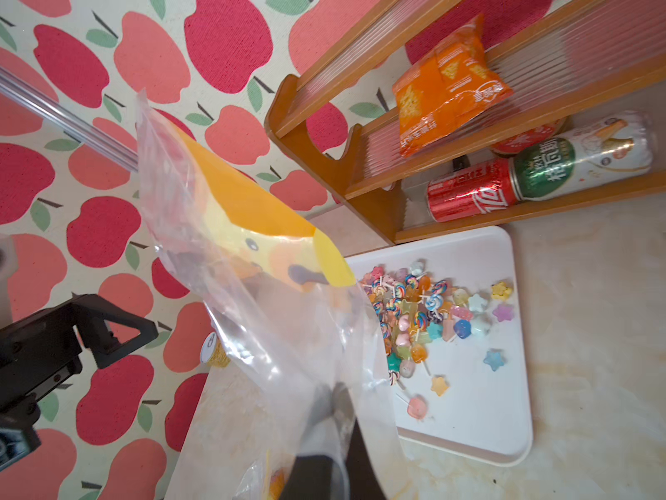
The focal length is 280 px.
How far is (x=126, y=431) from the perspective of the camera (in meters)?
0.706

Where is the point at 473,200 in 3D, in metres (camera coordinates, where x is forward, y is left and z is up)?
(0.384, -0.191, 0.064)

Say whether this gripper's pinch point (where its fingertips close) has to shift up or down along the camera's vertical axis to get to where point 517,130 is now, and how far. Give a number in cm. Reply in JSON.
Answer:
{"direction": "up", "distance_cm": 15.8}

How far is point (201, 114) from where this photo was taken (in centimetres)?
62.4

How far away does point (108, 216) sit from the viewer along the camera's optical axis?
736 mm

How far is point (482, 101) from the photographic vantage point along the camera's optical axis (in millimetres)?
302

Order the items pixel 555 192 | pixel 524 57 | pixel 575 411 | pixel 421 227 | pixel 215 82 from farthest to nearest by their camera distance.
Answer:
pixel 215 82, pixel 421 227, pixel 555 192, pixel 524 57, pixel 575 411

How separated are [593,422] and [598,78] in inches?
11.22

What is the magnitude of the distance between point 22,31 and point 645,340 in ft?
3.531

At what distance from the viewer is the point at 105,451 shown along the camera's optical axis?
67.4cm

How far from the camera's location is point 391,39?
23.4 centimetres

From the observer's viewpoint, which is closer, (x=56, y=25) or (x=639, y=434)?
(x=639, y=434)

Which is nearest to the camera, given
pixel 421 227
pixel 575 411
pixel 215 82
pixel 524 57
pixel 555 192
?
pixel 575 411

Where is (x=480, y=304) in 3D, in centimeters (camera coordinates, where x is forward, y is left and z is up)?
(36.6, -19.0, -6.5)

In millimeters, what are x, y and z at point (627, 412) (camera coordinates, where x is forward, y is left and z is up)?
(256, -259, -133)

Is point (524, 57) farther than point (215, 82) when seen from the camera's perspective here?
No

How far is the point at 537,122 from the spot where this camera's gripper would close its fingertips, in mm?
302

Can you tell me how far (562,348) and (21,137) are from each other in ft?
3.555

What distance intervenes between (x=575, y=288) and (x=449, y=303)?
5.46 inches

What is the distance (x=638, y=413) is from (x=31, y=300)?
1008 millimetres

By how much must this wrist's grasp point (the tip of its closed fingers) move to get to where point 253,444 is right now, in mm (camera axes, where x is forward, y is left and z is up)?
(463, 157, -310)

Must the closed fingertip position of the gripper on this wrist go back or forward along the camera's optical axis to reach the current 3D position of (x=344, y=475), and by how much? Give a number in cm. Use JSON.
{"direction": "back", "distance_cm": 3.4}

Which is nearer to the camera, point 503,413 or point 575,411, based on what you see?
point 575,411

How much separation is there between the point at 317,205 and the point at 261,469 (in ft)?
1.881

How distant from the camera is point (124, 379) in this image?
71.6 centimetres

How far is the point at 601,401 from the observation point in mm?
269

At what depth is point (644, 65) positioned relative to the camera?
0.708 feet
